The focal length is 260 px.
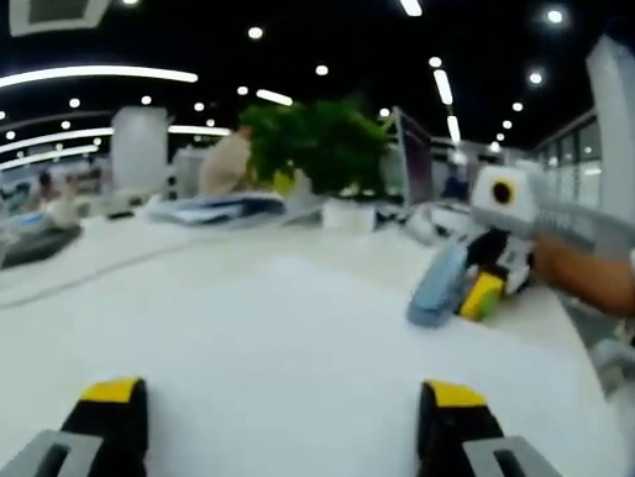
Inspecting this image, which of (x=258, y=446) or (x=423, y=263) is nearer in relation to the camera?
(x=258, y=446)

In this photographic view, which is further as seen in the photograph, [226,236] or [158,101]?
[158,101]

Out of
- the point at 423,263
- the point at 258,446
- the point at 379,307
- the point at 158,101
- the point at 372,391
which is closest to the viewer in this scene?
the point at 258,446

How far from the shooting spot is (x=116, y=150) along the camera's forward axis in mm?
3822

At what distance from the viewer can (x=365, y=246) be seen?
38.2cm

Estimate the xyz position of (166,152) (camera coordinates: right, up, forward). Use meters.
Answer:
(-2.969, 1.810, 4.516)

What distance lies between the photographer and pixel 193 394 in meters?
0.10

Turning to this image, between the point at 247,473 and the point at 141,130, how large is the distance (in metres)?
5.75

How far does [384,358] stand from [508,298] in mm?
185

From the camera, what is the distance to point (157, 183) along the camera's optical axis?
14.629 ft

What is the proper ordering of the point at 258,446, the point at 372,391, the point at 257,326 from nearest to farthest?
1. the point at 258,446
2. the point at 372,391
3. the point at 257,326

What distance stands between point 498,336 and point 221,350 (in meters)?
0.20

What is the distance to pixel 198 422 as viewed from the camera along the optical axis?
0.09 meters

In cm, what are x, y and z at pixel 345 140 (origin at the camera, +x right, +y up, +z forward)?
(5.7, 19.4, 49.8)

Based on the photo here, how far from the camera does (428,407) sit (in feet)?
0.27

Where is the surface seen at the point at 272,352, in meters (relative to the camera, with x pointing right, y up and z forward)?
(-0.026, -0.066, 0.143)

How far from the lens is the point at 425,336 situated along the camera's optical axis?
0.538 feet

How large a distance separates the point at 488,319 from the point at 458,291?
0.167ft

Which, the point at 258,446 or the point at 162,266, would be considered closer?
the point at 258,446

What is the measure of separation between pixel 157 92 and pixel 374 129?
5.39 meters

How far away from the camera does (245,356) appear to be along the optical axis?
136mm

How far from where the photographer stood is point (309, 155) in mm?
458

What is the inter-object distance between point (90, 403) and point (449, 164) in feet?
20.66
